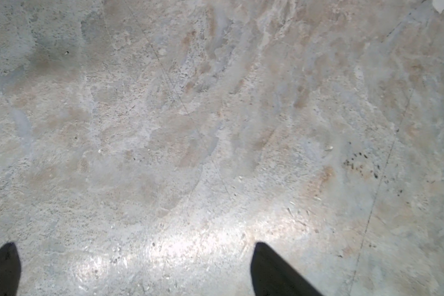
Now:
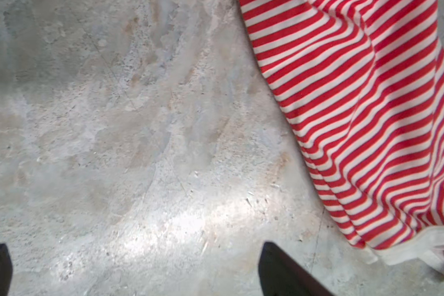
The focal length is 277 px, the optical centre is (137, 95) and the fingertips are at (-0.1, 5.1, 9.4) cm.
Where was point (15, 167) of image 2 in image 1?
[79, 155]
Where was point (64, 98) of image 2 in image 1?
[125, 98]
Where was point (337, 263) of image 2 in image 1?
[378, 284]
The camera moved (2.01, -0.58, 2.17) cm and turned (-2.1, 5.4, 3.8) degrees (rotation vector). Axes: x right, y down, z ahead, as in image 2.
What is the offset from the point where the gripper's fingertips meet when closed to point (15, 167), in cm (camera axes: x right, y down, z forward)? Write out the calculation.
In image 1: (79, 155)
Lens distortion: small
Corrected for the turn = (79, 155) rotated by (2.1, -5.4, -3.8) degrees = (56, 150)
Shift in x = 56 - 15 = 41 px
Pixels from centre = 56 - 137 = -81 px
Depth = (focal length · move right - pixels from centre · move ahead) / shift = (277 · 2.01 - (-81) · 2.17) / 41 = (556.77 - (-175.77)) / 41 = 732.54 / 41 = 17.9 cm
Right of the camera ≈ -7.9 cm
Down from the camera ≈ 4.3 cm
From the fingertips = (right, down, depth) - fingertips = (-7.9, 4.3, 17.9) - (-0.1, 5.1, 9.4) = (-7.8, -0.8, 8.5) cm
Between the fingers? no
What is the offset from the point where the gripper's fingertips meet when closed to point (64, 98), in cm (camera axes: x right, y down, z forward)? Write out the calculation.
In image 1: (125, 98)
Lens distortion: small
Corrected for the turn = (125, 98) rotated by (2.1, -5.4, -3.8) degrees = (99, 89)
Shift in x = 99 - 64 = 35 px
Pixels from centre = 99 - 137 = -38 px
Depth = (focal length · move right - pixels from centre · move ahead) / shift = (277 · 2.01 - (-38) · 2.17) / 35 = (556.77 - (-82.46)) / 35 = 639.23 / 35 = 18.3 cm
Right of the camera = (x - centre x) · depth / focal length = (64 - 137) · 18.3 / 277 = -4.8 cm
Down from the camera = (y - centre y) · depth / focal length = (98 - 95) · 18.3 / 277 = 0.2 cm
From the fingertips = (right, down, depth) - fingertips = (-4.8, 0.2, 18.3) - (-0.1, 5.1, 9.4) = (-4.7, -4.9, 8.9) cm
Between the fingers? no
